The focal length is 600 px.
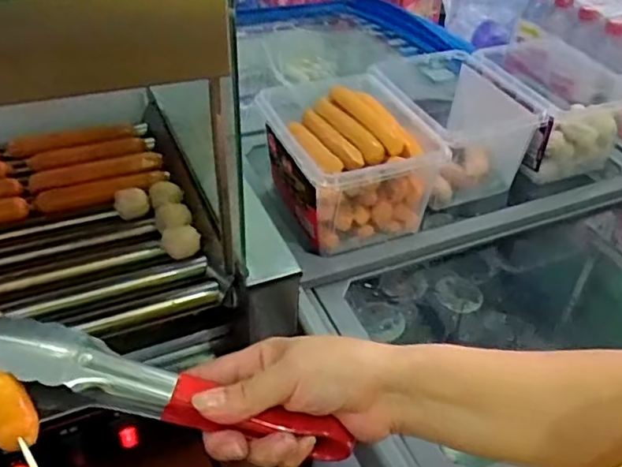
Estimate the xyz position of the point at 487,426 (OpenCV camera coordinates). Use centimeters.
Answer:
(10.6, 11.6, 35.4)

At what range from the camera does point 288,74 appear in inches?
58.78

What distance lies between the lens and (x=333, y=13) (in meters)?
1.523

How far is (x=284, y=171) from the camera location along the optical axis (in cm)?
68.4

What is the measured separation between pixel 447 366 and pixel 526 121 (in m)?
0.437

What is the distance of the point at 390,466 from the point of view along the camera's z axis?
0.478 meters

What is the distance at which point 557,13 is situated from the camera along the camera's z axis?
101.2 cm

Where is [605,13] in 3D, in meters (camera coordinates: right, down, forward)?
(0.501, -0.373, 0.990)

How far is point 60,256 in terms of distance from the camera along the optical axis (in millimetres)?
588

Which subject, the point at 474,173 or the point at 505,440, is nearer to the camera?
the point at 505,440

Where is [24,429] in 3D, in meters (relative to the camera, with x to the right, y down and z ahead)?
(-0.147, 0.101, 0.321)

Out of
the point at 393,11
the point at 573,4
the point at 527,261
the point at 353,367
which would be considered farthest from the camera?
the point at 393,11

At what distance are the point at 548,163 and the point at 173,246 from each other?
51.2 cm

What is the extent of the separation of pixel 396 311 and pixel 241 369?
0.749 metres

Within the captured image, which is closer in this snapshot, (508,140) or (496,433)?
(496,433)

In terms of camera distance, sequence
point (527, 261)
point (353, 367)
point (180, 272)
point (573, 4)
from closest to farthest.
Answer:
point (353, 367), point (180, 272), point (527, 261), point (573, 4)

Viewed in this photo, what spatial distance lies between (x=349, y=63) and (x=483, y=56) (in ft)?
3.017

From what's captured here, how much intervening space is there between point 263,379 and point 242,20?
1313 mm

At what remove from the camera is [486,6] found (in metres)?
1.351

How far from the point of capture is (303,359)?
0.342 meters

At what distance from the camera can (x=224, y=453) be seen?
1.151 feet

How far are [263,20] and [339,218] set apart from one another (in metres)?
1.011

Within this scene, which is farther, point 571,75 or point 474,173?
point 571,75
